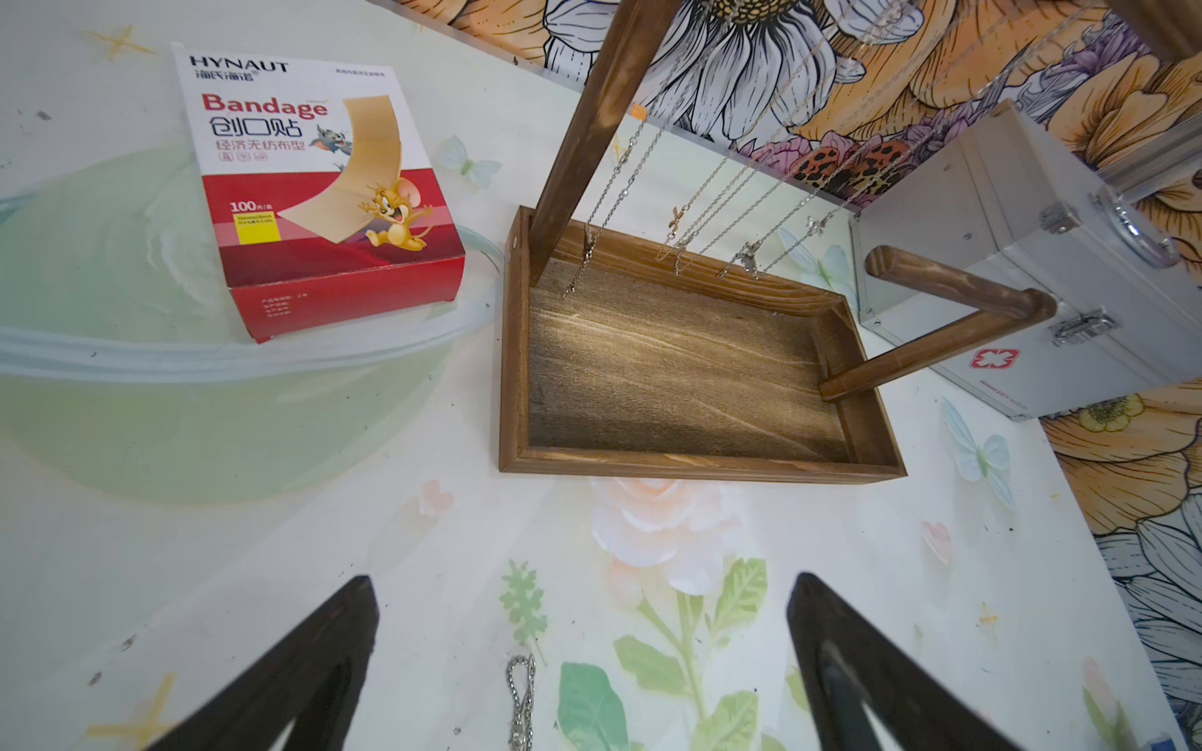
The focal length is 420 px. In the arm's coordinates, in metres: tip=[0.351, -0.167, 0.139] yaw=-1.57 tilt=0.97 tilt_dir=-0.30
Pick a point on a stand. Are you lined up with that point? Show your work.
Stand: at (703, 465)
Going straight down, the gripper lands at: (481, 588)
Offset right in the picture ≈ 0.115 m
Offset up in the picture ≈ 0.059 m
Picture right, in the arm's axes = (cos(yaw), sin(yaw)) = (cos(-1.57), sin(-1.57)) = (0.001, -1.000)
Picture up, in the arm's axes = (-sin(yaw), cos(yaw)) = (1.000, 0.001)
Move = offset right × picture right + offset up × picture up = 0.115 × (0.001, -1.000) + 0.059 × (1.000, 0.001) = (0.059, -0.115) m
Goal = tip + move = (0.351, -0.167) + (0.059, -0.115) = (0.410, -0.282) m
Distance to move = √(0.059² + (-0.115)²) = 0.129 m
Lined up (within 0.02 m)? 0.129 ≥ 0.02, so no
